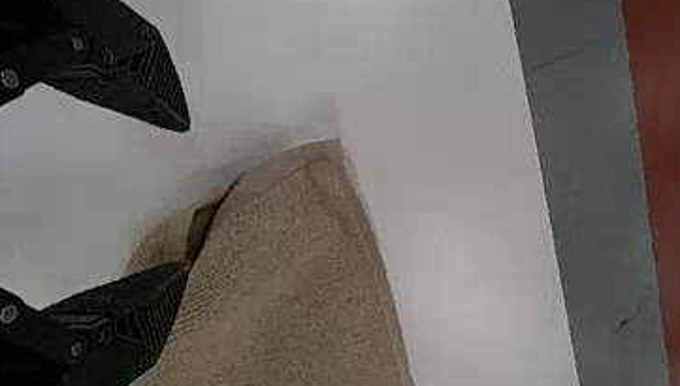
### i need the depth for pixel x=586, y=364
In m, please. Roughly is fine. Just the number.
1.83

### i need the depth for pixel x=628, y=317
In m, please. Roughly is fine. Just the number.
1.92

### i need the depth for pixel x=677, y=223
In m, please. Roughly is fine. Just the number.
2.03

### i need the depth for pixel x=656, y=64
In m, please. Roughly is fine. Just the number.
1.82

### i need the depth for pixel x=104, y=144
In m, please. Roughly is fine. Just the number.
0.22

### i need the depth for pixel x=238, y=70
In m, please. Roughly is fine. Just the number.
0.25

